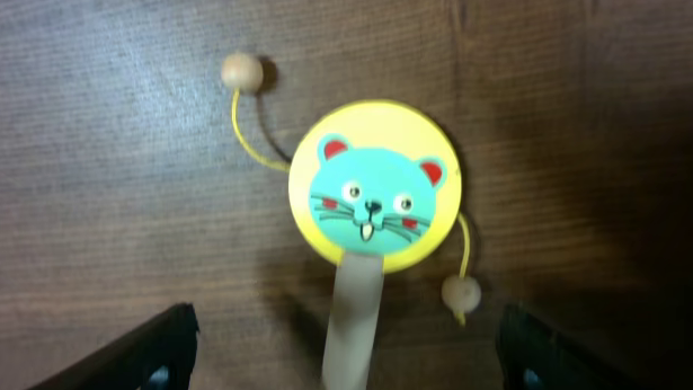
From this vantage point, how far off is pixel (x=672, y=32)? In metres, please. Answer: 0.102
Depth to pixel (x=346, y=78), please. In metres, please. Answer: 0.112
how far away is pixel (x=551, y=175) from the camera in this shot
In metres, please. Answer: 0.112
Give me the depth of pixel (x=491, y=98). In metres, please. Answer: 0.109
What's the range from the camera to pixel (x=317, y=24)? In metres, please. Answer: 0.109
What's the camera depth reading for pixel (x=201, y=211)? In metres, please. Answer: 0.124
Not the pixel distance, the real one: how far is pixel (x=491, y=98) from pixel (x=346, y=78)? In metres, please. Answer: 0.044
